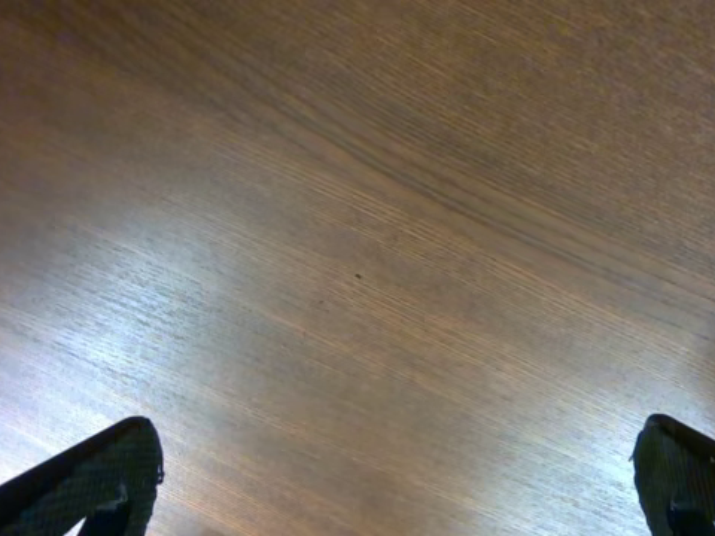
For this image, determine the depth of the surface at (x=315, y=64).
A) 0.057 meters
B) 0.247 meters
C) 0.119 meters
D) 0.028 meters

B)

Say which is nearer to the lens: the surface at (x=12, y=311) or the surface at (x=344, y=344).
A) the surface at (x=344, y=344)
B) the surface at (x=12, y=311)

A)

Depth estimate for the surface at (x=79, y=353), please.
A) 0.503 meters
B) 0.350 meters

B)

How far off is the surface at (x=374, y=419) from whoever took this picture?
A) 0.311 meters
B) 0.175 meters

A)

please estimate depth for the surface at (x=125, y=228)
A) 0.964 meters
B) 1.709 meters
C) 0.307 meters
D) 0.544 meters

C)

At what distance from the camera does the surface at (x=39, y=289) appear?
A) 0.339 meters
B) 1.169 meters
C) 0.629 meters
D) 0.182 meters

A)

